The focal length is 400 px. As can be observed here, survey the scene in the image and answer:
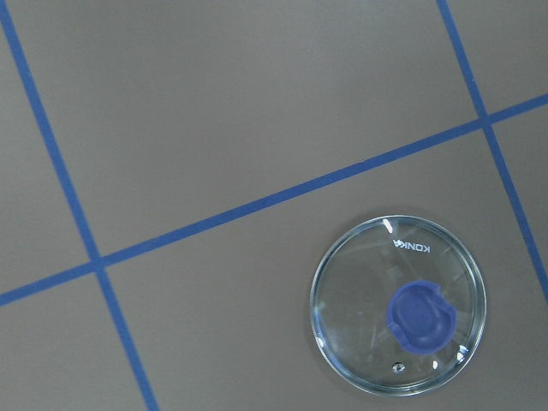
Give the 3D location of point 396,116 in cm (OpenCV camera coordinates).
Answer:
(12.1, -9.0, 39.3)

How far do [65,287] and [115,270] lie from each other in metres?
0.047

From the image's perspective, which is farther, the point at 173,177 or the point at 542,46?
the point at 542,46

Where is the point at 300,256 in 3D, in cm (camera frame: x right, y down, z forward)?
(2.5, 4.7, 38.3)

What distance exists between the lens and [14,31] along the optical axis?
14.34 inches

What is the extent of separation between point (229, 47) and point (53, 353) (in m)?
0.329

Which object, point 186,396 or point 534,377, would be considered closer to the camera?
point 186,396

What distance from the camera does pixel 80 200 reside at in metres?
0.367

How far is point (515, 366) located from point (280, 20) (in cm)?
41.4

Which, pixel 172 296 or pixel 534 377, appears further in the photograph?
pixel 534 377

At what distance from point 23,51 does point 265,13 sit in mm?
227

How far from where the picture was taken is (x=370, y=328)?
0.387 meters

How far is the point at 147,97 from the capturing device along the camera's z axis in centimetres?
37.4

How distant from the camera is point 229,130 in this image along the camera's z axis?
0.380 m

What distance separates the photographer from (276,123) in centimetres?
38.3

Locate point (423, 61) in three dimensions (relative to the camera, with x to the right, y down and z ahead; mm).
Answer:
(149, -146, 396)

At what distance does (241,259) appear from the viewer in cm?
37.8

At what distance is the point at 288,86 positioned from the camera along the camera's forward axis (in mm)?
385

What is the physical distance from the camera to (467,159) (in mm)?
398

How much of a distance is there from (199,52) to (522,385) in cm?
45.9

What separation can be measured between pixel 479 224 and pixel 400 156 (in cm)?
10.6
